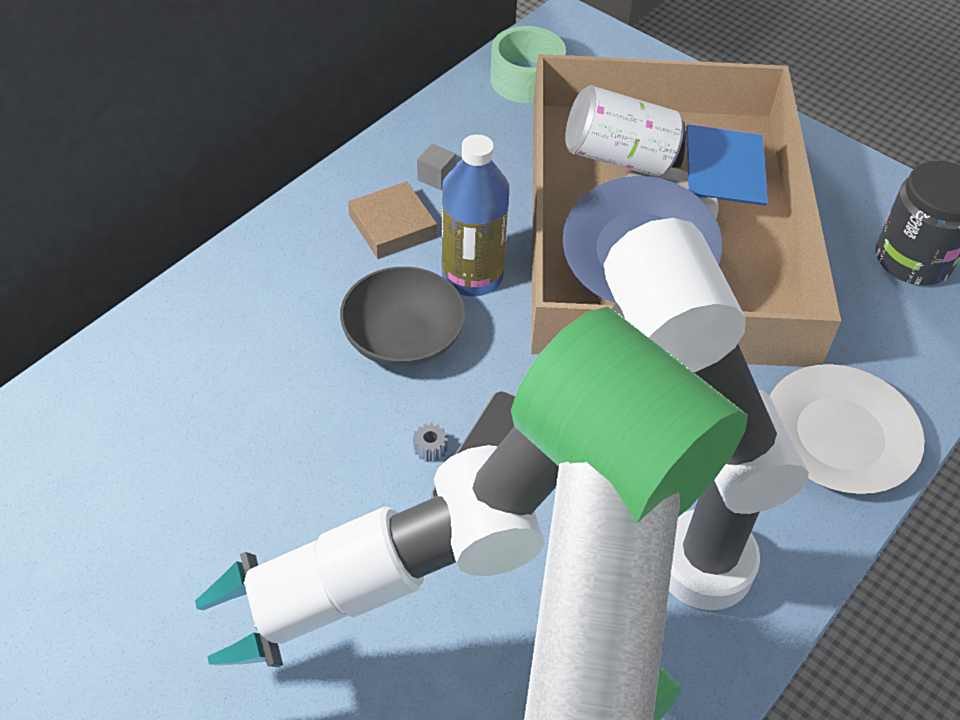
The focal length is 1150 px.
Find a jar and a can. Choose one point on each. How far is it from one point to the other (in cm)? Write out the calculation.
Jar: pixel (923, 226), depth ≈ 119.9 cm
Can: pixel (624, 131), depth ≈ 121.6 cm
Difference across the image ≈ 32.6 cm
Depth difference = 121.6 - 119.9 = 1.7 cm
Distance = √(difference across the image² + depth difference²) = √(32.6² + 1.7²) = 32.6 cm
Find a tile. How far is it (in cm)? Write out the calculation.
Location: (726, 165)
Edges: (687, 159), (764, 170)
Span in the image = √((764 - 687)² + (170 - 159)²) = 78 px
Physical span ≈ 9.0 cm
Distance from the camera = focal length × physical span / span in the image = 1150 × 9.0 / 78 = 132.7 cm
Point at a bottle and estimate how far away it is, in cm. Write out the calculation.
Location: (474, 220)
Edges: (442, 215), (507, 215)
Span in the image = 507 - 442 = 65 px
Physical span ≈ 6.5 cm
Distance from the camera = focal length × physical span / span in the image = 1150 × 6.5 / 65 = 115.0 cm
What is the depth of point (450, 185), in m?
1.14
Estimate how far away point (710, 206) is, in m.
1.26
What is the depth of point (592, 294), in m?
1.24
